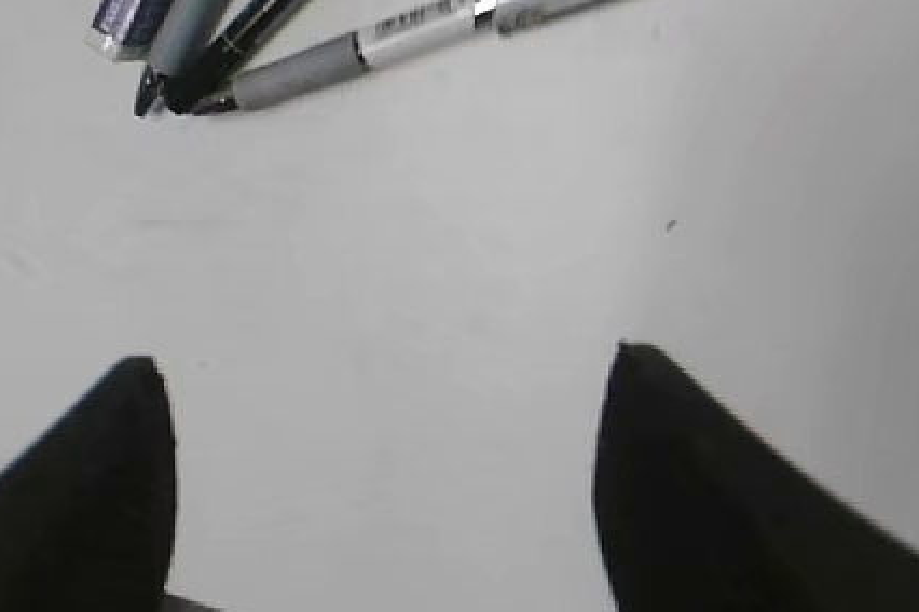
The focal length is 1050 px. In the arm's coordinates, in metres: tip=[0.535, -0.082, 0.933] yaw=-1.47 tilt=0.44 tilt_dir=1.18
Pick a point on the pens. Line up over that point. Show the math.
Pens: at (436, 7)
Spot straight below the gripper: (612, 188)
Offset right in the image ≈ -0.047 m
Offset up in the image ≈ 0.044 m
Image right, in the arm's axes = (cos(yaw), sin(yaw)) = (cos(-1.47), sin(-1.47)) = (0.101, -0.995)
Image up, in the arm's axes = (-sin(yaw), cos(yaw)) = (0.995, 0.101)
Move = offset right × image right + offset up × image up = -0.047 × (0.101, -0.995) + 0.044 × (0.995, 0.101) = (0.039, 0.051) m
Target = tip + move = (0.535, -0.082) + (0.039, 0.051) = (0.574, -0.031) m
Distance to move = √(0.039² + 0.051²) = 0.064 m
Lined up before the move (within 0.02 m)? 0.064 ≥ 0.02, so no
